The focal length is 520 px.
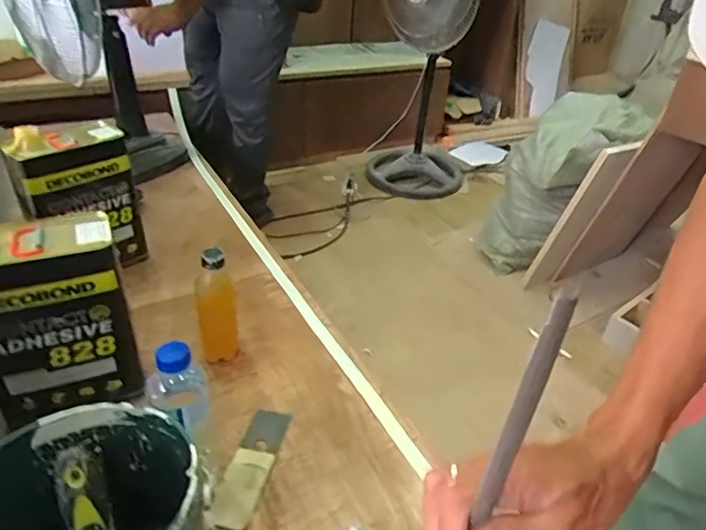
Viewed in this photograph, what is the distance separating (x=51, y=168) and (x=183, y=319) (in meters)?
0.300

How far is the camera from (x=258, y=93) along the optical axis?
1445mm

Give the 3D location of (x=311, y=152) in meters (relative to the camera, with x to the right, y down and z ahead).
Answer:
(-0.172, -0.478, 2.228)

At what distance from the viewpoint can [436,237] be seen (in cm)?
190.8

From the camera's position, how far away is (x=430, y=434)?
3.774ft

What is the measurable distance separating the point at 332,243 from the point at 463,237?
498 millimetres

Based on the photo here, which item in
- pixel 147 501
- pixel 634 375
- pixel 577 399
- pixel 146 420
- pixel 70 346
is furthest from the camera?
pixel 577 399

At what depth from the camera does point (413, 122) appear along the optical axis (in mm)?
2317

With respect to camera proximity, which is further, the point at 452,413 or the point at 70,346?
the point at 452,413

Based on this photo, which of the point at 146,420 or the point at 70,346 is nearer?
the point at 146,420

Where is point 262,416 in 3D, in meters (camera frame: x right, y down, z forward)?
(-0.124, 0.209, 0.725)

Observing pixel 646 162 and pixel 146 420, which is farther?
pixel 646 162

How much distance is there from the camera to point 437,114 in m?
2.626

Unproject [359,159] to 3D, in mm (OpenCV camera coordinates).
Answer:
(31, -468, 2311)

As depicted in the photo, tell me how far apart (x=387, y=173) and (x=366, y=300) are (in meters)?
0.834

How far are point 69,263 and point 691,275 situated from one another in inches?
23.19

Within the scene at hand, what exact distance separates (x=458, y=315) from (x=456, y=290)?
13.3 centimetres

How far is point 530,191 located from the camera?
5.360 ft

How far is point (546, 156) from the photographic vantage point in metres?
1.484

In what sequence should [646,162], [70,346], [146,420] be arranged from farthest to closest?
[646,162] → [70,346] → [146,420]

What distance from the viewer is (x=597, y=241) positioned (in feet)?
5.337

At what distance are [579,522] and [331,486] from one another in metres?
0.388

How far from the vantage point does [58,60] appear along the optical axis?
3.748ft
